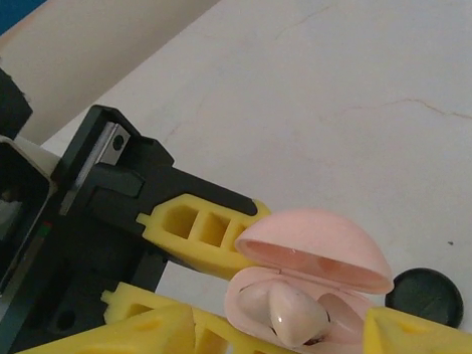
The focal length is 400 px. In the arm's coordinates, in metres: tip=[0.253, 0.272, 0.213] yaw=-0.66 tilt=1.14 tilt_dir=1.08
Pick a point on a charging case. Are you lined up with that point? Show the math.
Charging case: pixel (313, 250)
Where the gripper would land if lowered straight down: (292, 336)
Offset right in the picture ≈ 0.008 m
Offset up in the picture ≈ 0.020 m
Picture right, in the arm's axes = (cos(yaw), sin(yaw)) = (cos(-0.66), sin(-0.66)) = (0.790, -0.613)
Picture up, in the arm's axes = (-sin(yaw), cos(yaw)) = (0.613, 0.790)
Move = offset right × picture right + offset up × picture up = 0.008 × (0.790, -0.613) + 0.020 × (0.613, 0.790) = (0.019, 0.011) m
Goal = tip + move = (0.253, 0.272) + (0.019, 0.011) = (0.272, 0.283) m
Distance to move = √(0.019² + 0.011²) = 0.022 m
Lined up (within 0.02 m)? 0.022 ≥ 0.02, so no
